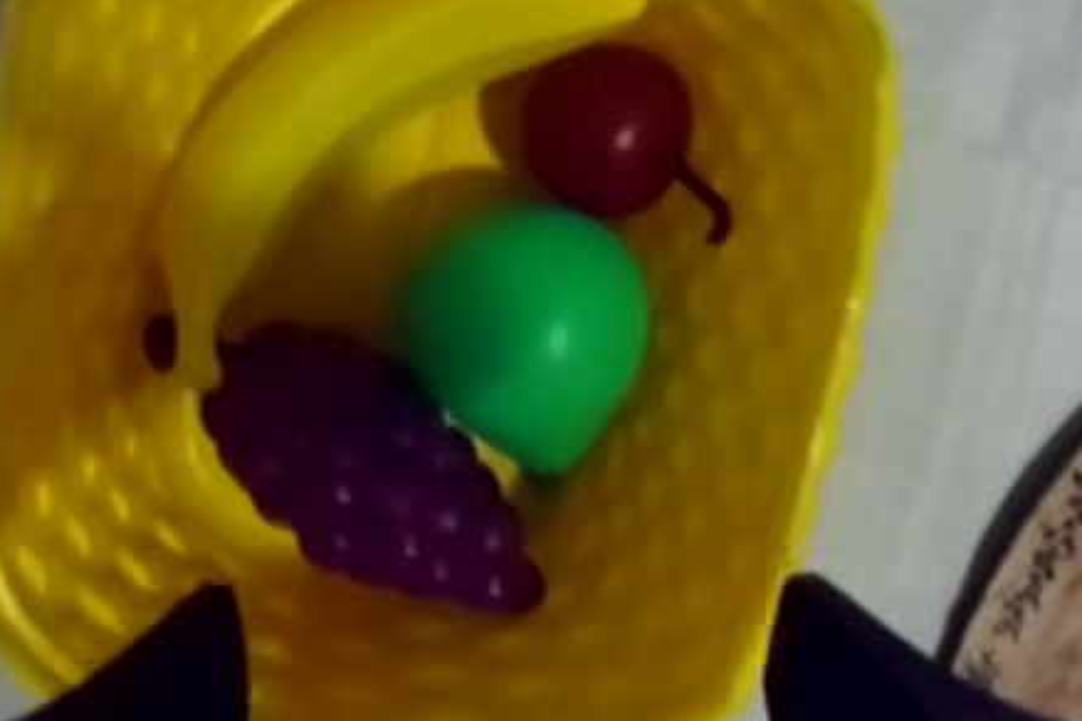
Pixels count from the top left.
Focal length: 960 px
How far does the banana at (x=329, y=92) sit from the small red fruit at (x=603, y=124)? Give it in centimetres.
~7.1 centimetres
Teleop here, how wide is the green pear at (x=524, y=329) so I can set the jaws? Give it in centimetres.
~6.6 centimetres
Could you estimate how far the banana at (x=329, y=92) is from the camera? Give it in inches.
~9.4 inches
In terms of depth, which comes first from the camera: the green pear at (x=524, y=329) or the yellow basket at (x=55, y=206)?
the yellow basket
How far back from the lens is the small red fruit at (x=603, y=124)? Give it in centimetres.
~24.6 centimetres
